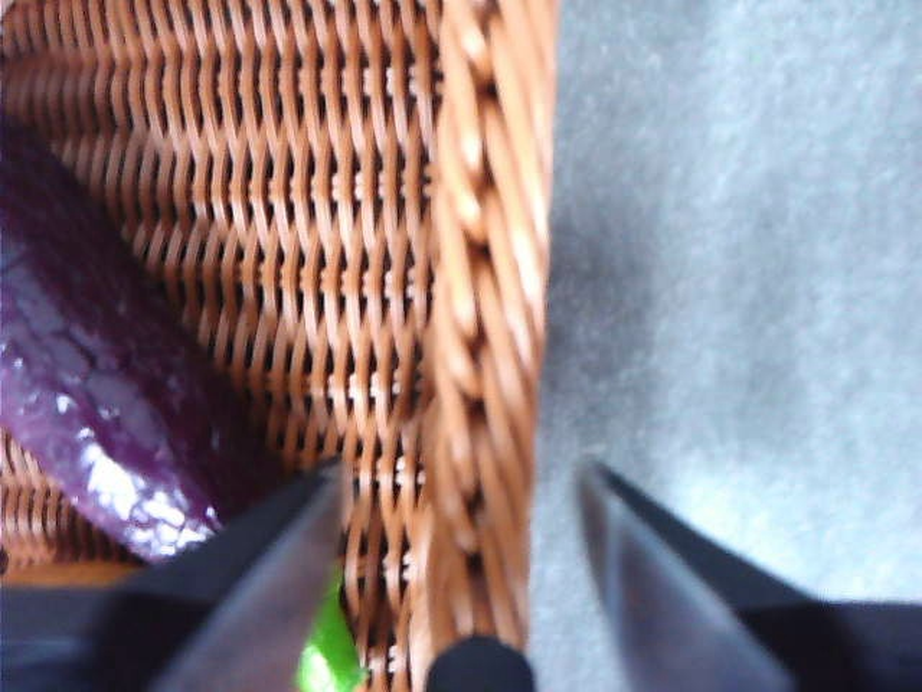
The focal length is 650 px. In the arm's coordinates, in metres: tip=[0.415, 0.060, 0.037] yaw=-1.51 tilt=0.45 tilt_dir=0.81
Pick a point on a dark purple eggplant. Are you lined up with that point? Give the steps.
Dark purple eggplant: at (123, 411)
Going straight down, the gripper lands at: (471, 469)
Error right in the image: about -0.058 m
Error up in the image: about 0.013 m
Image right, in the arm's axes = (cos(yaw), sin(yaw)) = (cos(-1.51), sin(-1.51)) = (0.061, -0.998)
Image up, in the arm's axes = (-sin(yaw), cos(yaw)) = (0.998, 0.061)
Move = error right * image right + error up * image up = -0.058 * (0.061, -0.998) + 0.013 * (0.998, 0.061) = (0.009, 0.059) m
Goal = tip + move = (0.415, 0.060) + (0.009, 0.059) = (0.424, 0.119) m
Distance to move = sqrt(0.009^2 + 0.059^2) = 0.060 m
Lined up (within 0.02 m)? 0.060 >= 0.02, so no
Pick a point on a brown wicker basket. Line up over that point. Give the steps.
Brown wicker basket: at (321, 169)
Going straight down, the gripper lands at: (471, 469)
Error right in the image: about -0.037 m
Error up in the image: about 0.063 m
Image right, in the arm's axes = (cos(yaw), sin(yaw)) = (cos(-1.51), sin(-1.51)) = (0.061, -0.998)
Image up, in the arm's axes = (-sin(yaw), cos(yaw)) = (0.998, 0.061)
Move = error right * image right + error up * image up = -0.037 * (0.061, -0.998) + 0.063 * (0.998, 0.061) = (0.061, 0.041) m
Goal = tip + move = (0.415, 0.060) + (0.061, 0.041) = (0.476, 0.101) m
Distance to move = sqrt(0.061^2 + 0.041^2) = 0.073 m
Lined up before the move (within 0.02 m)? 0.073 >= 0.02, so no
